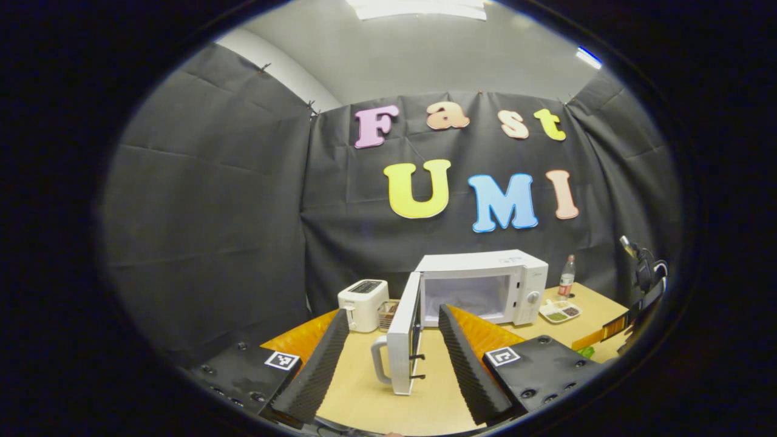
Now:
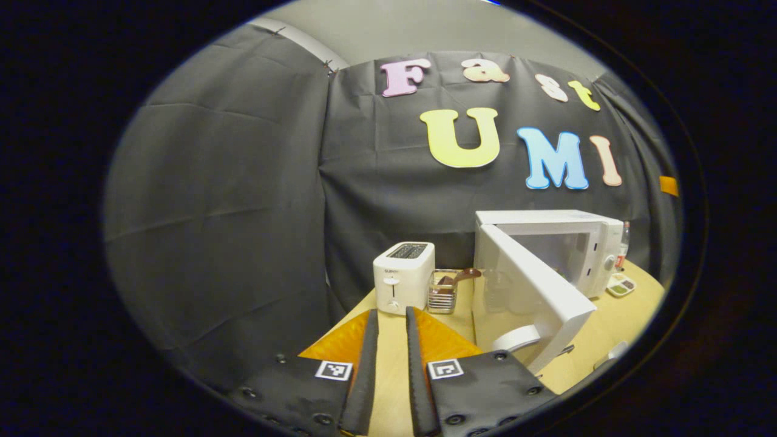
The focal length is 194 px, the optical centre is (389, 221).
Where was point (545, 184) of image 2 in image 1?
[491, 227]
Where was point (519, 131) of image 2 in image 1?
[471, 179]
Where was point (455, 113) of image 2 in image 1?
[413, 166]
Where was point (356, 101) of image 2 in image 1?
[332, 152]
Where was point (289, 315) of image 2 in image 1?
[276, 332]
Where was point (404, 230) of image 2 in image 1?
[368, 269]
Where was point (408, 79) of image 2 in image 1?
[377, 129]
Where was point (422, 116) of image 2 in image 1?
[386, 170]
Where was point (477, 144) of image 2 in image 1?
[429, 197]
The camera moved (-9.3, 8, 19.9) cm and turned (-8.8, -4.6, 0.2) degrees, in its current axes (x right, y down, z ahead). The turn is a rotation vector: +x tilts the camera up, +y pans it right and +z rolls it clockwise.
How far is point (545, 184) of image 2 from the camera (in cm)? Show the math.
In image 1: (491, 227)
Lens distortion: too large to triangulate
Depth by eye ~ 62.8 cm
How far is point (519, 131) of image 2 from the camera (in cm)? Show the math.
In image 1: (471, 179)
Lens distortion: too large to triangulate
Depth by eye ~ 63.3 cm
